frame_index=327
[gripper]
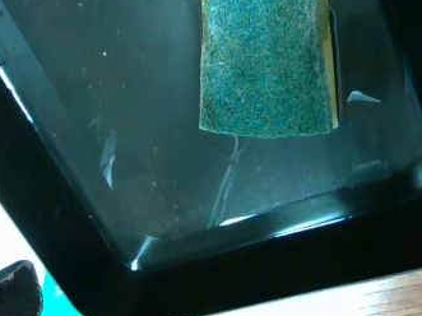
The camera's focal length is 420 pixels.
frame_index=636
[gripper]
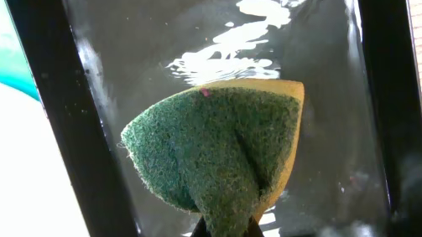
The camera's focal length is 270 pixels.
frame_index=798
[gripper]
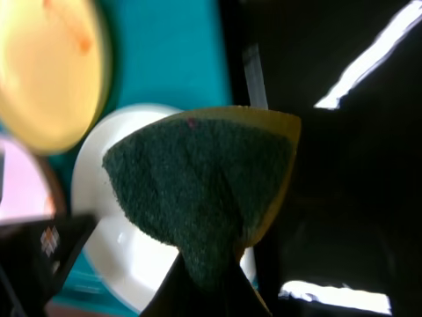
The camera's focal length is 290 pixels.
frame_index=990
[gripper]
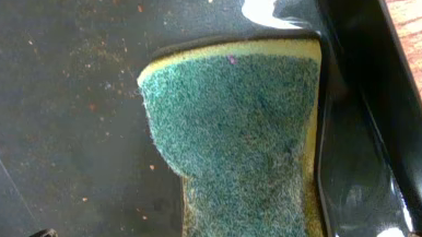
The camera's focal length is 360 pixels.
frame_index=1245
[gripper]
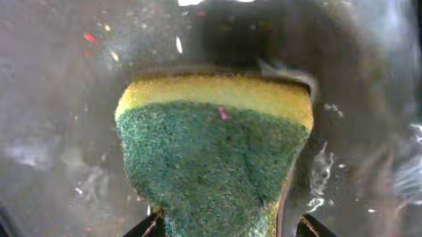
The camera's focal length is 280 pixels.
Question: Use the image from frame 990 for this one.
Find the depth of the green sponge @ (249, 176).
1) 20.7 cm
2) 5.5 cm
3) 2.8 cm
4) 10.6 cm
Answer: 4

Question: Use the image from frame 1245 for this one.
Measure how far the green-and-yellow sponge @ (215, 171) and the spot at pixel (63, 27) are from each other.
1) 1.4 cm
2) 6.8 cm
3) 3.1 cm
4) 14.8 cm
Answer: 2

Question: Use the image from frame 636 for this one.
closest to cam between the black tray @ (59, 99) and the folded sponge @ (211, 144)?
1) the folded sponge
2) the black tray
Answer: 1

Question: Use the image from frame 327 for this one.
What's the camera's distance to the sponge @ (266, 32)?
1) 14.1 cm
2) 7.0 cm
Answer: 1

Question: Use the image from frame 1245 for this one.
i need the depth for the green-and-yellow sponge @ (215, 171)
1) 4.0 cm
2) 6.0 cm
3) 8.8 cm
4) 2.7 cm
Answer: 3

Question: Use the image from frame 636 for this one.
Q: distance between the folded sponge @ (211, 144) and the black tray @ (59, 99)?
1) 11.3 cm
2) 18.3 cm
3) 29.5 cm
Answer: 1

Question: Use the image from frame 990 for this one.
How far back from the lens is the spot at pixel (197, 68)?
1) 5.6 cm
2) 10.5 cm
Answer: 2

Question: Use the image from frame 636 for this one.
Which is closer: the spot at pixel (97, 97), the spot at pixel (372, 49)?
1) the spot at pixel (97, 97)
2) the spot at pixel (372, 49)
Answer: 2

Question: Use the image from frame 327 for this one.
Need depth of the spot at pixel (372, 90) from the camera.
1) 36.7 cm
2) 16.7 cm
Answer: 2

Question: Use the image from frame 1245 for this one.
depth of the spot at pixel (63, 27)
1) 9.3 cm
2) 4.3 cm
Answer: 1

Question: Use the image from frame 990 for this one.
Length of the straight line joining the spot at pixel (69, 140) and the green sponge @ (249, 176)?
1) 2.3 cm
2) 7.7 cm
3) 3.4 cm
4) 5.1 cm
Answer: 2

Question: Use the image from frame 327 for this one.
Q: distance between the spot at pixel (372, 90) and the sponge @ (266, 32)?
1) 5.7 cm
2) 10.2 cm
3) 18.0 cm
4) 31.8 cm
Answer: 1

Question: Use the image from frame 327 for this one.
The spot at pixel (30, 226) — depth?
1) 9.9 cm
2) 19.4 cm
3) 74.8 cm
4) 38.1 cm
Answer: 2

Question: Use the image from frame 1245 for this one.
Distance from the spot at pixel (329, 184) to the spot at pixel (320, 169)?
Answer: 0.8 cm

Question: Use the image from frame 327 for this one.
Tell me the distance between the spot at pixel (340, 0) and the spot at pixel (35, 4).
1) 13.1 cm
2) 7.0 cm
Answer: 1

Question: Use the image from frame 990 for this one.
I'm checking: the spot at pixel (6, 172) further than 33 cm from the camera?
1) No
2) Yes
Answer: 1

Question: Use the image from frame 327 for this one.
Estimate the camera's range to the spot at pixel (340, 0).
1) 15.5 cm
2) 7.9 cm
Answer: 1

